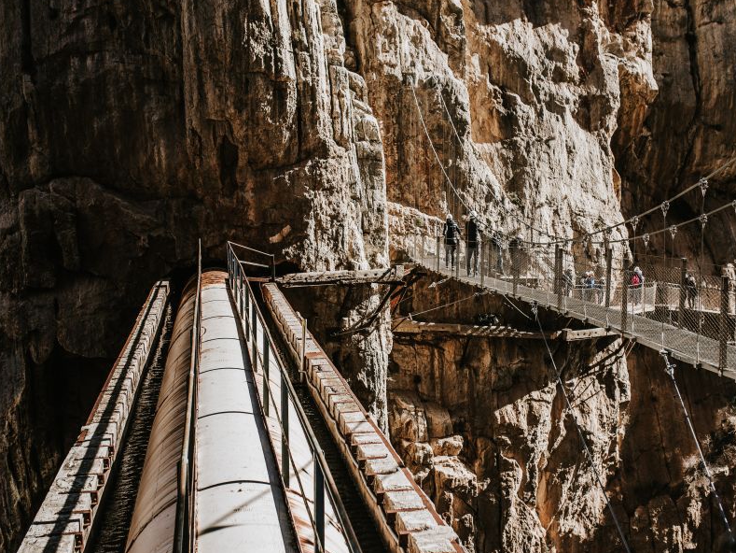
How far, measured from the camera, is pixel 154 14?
1086cm

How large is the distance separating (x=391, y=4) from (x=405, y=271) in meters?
7.22

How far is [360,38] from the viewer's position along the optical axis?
15615mm

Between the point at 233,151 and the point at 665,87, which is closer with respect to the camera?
the point at 233,151

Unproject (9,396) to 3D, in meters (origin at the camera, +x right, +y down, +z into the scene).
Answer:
(-6.41, 2.14, 11.46)

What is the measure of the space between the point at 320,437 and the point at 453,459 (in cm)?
1049

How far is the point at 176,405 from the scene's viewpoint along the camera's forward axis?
5256mm

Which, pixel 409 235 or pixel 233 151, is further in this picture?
pixel 409 235

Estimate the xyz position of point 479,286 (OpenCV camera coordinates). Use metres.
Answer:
(2.06, 0.18, 11.66)

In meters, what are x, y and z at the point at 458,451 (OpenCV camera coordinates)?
(2.25, 4.35, 15.68)

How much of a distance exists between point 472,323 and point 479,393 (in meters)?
1.76

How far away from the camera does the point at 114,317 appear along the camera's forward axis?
11.3 m

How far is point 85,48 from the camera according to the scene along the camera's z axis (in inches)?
425

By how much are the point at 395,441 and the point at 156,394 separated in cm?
894

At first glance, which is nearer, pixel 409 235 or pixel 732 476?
pixel 409 235

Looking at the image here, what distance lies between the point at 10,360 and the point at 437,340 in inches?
365

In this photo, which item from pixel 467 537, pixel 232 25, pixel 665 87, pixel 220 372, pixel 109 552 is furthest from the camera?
pixel 665 87

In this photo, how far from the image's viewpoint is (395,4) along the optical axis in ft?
52.9

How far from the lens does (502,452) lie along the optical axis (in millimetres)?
15769

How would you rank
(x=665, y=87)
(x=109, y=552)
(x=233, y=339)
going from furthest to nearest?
(x=665, y=87), (x=233, y=339), (x=109, y=552)

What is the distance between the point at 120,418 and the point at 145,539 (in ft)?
8.38

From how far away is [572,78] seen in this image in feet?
61.7

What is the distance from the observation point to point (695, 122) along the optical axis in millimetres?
22128
